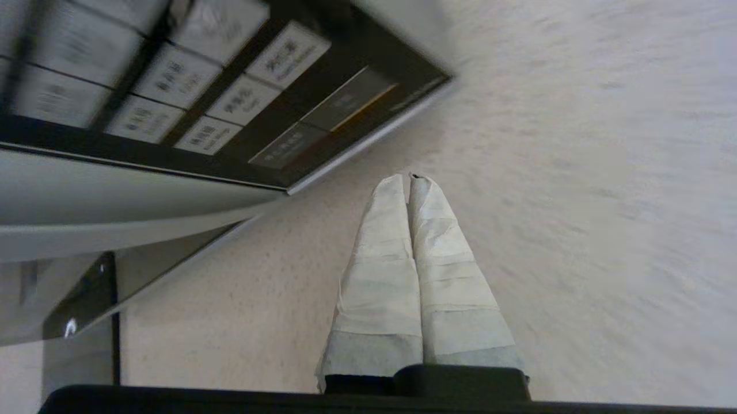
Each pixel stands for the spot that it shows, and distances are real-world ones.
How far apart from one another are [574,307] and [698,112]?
70 millimetres

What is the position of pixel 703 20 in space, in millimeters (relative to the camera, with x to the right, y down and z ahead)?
(99, -56, 109)

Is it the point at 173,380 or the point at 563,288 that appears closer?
the point at 563,288

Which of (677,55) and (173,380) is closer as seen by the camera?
(677,55)

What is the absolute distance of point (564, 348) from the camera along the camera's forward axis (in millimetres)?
128

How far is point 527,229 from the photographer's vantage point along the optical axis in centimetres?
13.6

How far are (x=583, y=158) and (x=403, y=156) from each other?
0.075 m

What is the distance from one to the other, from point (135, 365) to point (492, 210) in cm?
36.3

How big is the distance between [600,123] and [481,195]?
4.8cm

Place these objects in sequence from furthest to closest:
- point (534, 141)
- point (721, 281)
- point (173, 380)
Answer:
point (173, 380) > point (534, 141) > point (721, 281)

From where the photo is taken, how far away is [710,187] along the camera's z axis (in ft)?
0.347

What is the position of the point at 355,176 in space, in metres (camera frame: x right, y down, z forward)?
(-0.007, -0.017, 0.192)

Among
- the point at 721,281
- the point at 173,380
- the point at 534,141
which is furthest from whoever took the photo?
the point at 173,380

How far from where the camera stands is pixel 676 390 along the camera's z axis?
109 millimetres

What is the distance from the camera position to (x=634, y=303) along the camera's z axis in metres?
0.116

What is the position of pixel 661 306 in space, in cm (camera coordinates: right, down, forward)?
(8.9, 3.0, 11.2)

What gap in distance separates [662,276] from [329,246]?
5.63 inches

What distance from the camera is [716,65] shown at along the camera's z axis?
106 mm

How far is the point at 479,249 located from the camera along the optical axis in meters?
0.148

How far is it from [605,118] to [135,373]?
1.359 ft

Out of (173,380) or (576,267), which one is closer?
(576,267)

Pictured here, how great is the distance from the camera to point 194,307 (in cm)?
28.7

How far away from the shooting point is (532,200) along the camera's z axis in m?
0.135
